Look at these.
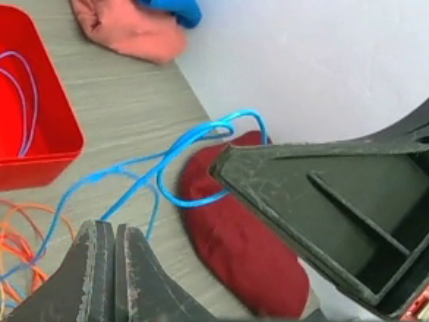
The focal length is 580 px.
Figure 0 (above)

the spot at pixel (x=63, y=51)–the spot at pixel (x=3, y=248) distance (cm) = 29
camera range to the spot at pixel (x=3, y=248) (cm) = 49
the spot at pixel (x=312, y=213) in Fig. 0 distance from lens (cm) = 23
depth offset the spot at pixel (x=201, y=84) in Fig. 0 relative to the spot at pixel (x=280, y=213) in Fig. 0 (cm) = 63
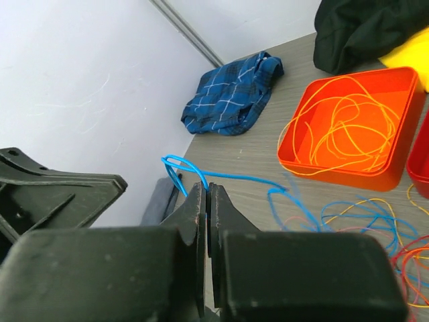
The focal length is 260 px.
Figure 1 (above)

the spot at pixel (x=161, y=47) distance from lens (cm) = 83
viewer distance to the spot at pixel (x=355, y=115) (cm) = 47
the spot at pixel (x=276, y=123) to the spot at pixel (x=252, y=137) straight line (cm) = 7
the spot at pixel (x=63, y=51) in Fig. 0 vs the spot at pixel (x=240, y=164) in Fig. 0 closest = spot at pixel (x=240, y=164) in Fig. 0
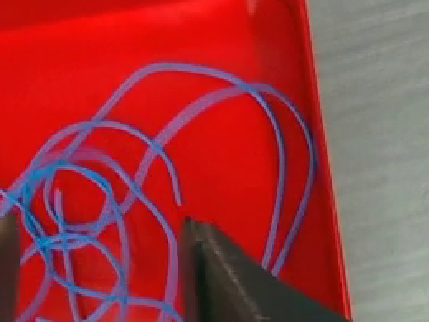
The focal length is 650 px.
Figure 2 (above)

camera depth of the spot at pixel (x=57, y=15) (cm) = 30
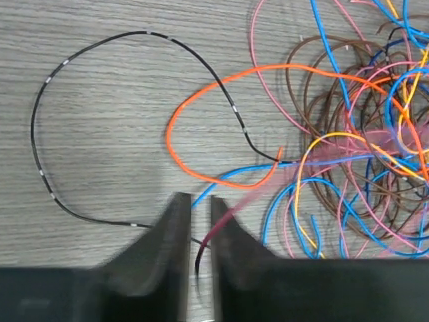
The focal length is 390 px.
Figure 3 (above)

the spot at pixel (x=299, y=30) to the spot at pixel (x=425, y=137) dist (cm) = 11
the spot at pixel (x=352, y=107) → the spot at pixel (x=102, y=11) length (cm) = 16
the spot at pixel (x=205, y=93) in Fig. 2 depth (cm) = 30
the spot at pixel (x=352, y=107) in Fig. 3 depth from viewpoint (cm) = 26
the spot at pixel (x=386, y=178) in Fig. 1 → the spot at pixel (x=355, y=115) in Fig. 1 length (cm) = 16
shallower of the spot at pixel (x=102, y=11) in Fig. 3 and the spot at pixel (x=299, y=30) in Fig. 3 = spot at pixel (x=102, y=11) in Fig. 3
